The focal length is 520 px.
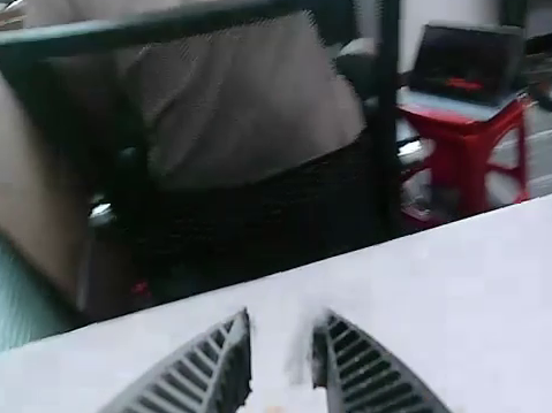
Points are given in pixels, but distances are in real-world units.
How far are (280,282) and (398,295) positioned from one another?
0.102 metres

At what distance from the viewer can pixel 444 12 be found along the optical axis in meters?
2.063

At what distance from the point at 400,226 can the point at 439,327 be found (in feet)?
1.328

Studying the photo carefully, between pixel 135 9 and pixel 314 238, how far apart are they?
38.7 centimetres

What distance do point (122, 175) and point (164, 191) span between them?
0.061m

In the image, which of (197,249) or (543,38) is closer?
(197,249)

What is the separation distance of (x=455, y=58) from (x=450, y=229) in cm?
87.1

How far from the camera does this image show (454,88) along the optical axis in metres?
1.216

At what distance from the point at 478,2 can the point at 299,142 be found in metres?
1.720

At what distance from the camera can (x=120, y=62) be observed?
2.019ft

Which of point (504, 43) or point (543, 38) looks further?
point (543, 38)

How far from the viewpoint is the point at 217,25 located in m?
0.571

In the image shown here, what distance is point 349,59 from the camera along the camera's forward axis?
0.650 m

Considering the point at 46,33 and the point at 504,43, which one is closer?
the point at 46,33

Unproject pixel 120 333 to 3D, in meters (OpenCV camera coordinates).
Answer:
(-0.134, 0.109, 0.448)

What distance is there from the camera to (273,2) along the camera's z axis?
562 mm

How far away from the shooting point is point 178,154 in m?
0.689

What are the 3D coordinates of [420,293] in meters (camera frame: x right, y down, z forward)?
(0.118, 0.071, 0.421)

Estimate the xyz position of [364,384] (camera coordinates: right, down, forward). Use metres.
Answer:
(0.017, 0.034, 0.098)

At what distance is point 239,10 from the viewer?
1.844 ft

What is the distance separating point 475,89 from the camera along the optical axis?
3.882ft

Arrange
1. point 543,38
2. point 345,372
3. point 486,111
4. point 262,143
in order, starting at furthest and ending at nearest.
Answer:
point 543,38, point 486,111, point 262,143, point 345,372

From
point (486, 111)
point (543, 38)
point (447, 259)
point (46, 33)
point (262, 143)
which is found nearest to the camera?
point (447, 259)
